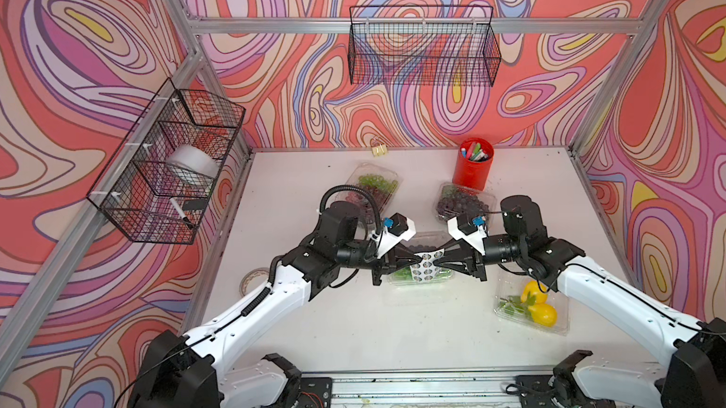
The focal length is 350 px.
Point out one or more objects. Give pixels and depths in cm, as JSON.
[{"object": "red pen cup", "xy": [474, 159], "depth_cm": 105.9}]
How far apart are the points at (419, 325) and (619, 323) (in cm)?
46.4
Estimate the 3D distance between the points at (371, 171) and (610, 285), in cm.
73.9
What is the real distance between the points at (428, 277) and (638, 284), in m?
0.634
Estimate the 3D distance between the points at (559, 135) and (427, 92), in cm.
51.5
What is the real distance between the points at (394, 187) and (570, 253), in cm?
60.3
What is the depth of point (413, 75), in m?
1.068
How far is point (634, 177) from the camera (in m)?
0.967
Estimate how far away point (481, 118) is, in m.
1.177
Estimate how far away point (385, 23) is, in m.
0.893
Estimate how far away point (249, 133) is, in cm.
121.0
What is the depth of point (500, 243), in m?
0.669
